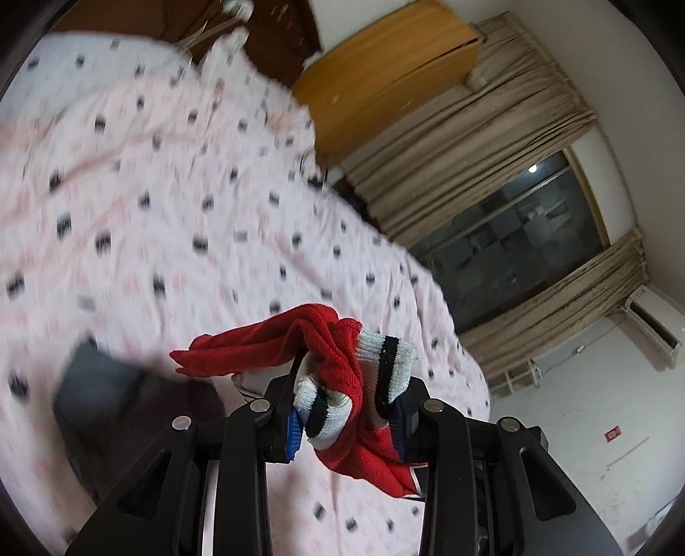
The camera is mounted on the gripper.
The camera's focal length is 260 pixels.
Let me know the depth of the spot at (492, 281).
192.2 centimetres
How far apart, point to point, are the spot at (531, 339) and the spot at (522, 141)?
159.9 centimetres
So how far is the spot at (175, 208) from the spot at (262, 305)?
25.1 centimetres
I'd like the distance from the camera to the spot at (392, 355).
8.9 centimetres
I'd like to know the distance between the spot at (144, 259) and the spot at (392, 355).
38.1 centimetres
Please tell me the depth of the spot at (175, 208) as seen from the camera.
39.2 centimetres
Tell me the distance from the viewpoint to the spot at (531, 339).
181.3 centimetres
